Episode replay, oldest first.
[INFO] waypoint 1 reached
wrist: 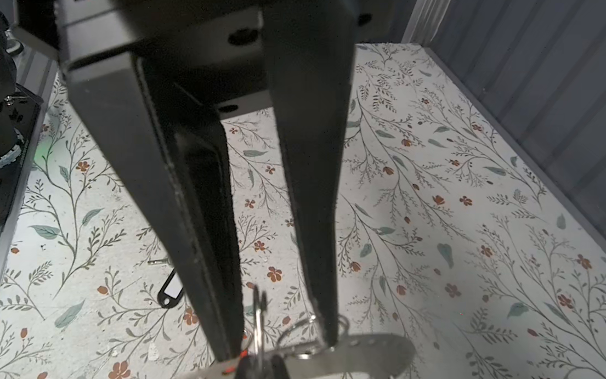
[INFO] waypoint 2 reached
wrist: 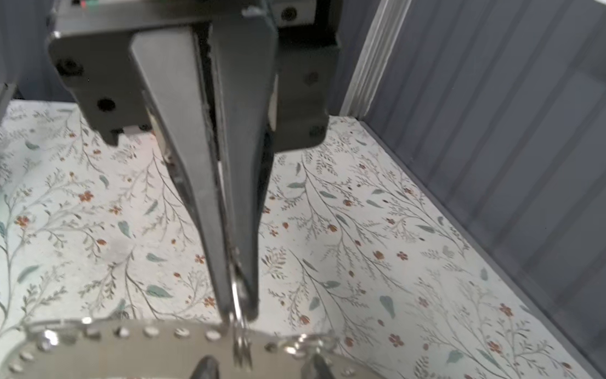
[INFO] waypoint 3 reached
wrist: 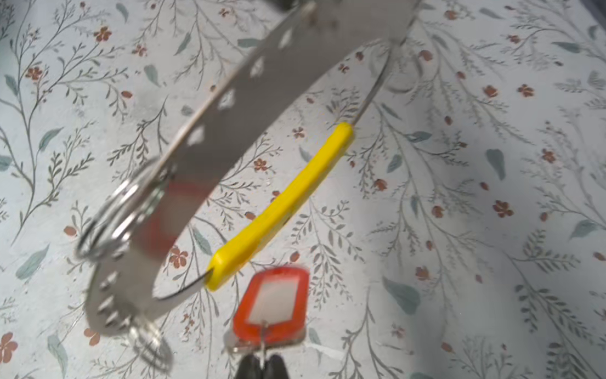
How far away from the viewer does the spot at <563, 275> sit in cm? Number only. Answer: 33.7
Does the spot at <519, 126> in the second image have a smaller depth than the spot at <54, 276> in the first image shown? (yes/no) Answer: No
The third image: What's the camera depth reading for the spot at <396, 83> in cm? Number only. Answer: 39.6
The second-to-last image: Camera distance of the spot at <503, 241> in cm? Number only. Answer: 64.9
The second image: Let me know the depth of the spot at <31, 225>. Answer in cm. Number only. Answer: 41.0
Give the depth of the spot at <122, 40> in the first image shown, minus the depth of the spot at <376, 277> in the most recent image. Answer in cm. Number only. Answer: -23.0
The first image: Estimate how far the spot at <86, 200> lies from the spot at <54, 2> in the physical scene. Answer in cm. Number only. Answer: 37.8
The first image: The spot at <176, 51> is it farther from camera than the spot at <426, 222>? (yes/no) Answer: No
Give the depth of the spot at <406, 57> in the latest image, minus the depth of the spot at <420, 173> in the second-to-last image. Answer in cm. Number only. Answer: -38.8
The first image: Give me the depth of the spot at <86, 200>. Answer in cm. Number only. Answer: 41.0
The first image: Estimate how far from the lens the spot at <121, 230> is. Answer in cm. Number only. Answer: 39.6
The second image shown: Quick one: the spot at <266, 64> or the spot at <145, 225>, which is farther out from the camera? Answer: spot at <145, 225>
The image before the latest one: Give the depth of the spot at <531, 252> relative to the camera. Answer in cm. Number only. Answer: 61.1
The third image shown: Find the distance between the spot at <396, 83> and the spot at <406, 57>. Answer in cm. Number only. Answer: 3.9
